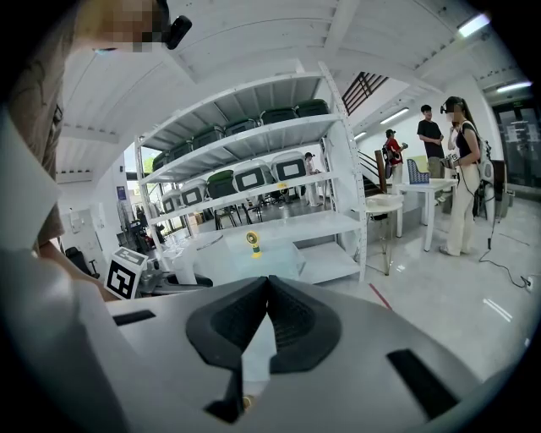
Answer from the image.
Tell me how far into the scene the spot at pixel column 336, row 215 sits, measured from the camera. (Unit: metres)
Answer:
1.278
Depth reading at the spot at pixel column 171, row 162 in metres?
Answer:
0.911
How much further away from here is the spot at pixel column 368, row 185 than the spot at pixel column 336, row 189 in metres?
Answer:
2.086
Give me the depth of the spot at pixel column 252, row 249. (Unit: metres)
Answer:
0.854
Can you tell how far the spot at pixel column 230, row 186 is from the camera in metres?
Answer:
1.103
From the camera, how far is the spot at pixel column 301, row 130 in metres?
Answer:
0.989
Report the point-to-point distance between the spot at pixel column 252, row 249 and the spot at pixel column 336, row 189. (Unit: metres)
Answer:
1.200
